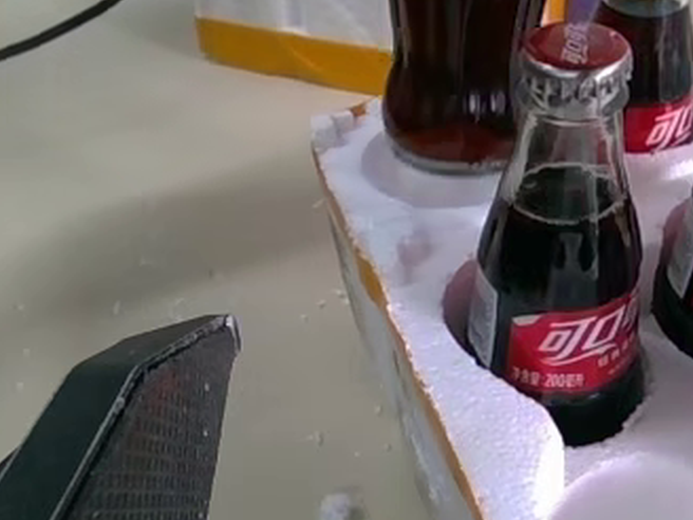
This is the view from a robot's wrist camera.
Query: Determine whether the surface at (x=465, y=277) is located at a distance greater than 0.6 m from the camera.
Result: No.
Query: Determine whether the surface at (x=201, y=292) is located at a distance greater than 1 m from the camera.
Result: No.
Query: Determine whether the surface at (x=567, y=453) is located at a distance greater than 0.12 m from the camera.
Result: Yes.
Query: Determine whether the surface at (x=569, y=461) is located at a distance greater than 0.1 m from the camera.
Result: Yes.
